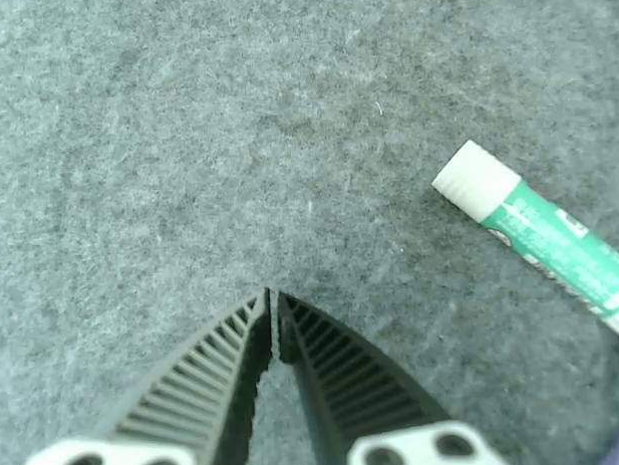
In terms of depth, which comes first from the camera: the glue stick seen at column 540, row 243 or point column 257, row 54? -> glue stick seen at column 540, row 243
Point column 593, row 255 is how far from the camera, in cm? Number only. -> 14
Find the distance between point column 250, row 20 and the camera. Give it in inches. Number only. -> 7
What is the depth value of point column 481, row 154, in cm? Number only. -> 15
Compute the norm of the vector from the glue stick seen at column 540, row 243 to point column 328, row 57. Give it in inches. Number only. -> 4
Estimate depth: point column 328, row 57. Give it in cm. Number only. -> 18
